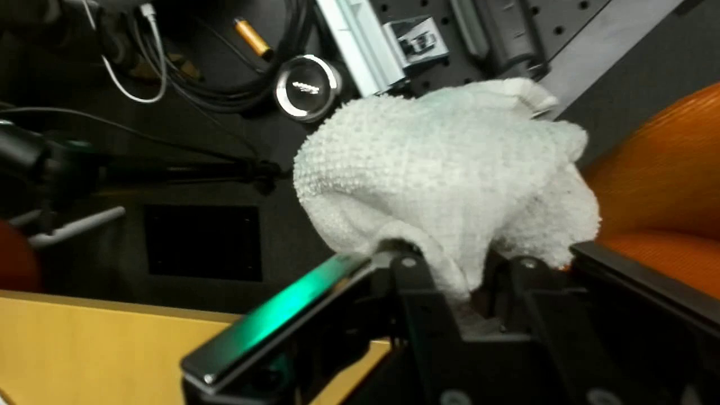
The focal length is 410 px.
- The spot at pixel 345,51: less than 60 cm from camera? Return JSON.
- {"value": true}
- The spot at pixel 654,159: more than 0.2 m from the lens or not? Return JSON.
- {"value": true}
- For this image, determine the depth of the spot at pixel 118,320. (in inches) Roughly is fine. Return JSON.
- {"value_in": 20}
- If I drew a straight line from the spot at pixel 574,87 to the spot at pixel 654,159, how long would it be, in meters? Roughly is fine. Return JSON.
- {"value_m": 0.09}
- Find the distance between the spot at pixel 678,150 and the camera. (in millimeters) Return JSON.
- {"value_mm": 331}
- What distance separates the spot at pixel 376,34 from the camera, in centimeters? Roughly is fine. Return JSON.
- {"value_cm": 34}
